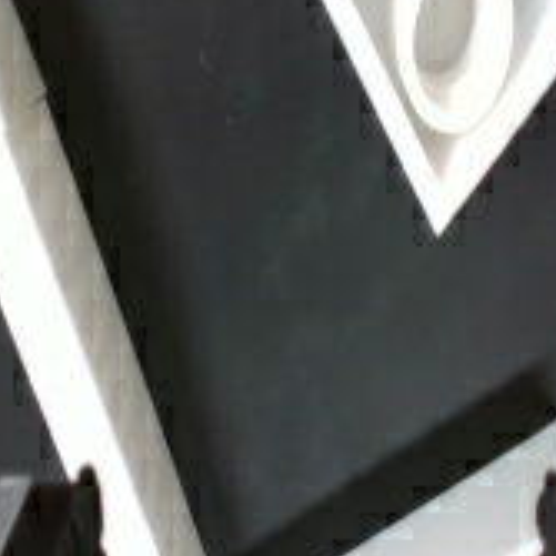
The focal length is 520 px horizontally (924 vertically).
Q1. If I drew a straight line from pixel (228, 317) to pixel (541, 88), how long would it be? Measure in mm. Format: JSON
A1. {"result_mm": 118}

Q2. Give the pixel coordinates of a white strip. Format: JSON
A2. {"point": [24, 258]}

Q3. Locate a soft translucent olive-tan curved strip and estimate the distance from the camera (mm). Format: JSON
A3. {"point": null, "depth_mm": null}

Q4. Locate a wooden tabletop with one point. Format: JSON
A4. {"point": null}

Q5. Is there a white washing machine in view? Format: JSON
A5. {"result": false}

